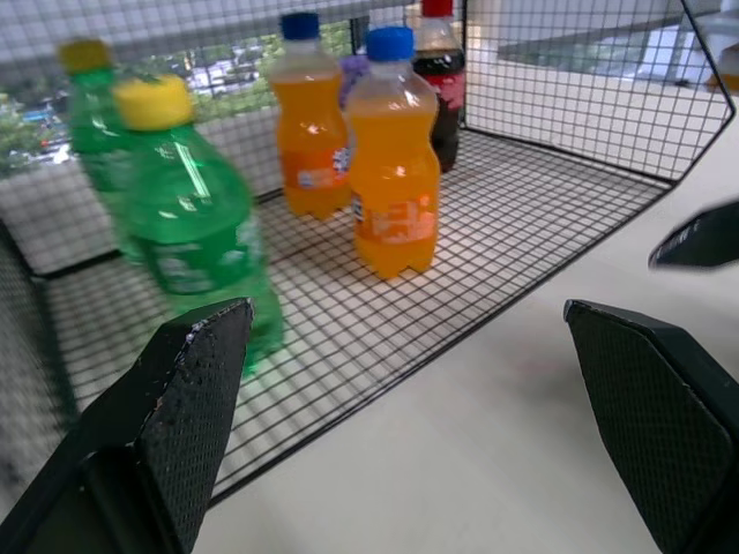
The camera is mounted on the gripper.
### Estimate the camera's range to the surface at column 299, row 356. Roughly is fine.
11 in

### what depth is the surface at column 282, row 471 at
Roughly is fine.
8 in

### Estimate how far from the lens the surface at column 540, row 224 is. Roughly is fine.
15 in

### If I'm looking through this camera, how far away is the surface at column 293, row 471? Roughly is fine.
8 in

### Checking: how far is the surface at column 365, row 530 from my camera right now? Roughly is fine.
7 in

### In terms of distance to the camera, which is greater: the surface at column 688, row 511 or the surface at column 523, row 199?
the surface at column 523, row 199

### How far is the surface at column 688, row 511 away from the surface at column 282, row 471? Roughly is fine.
7 in

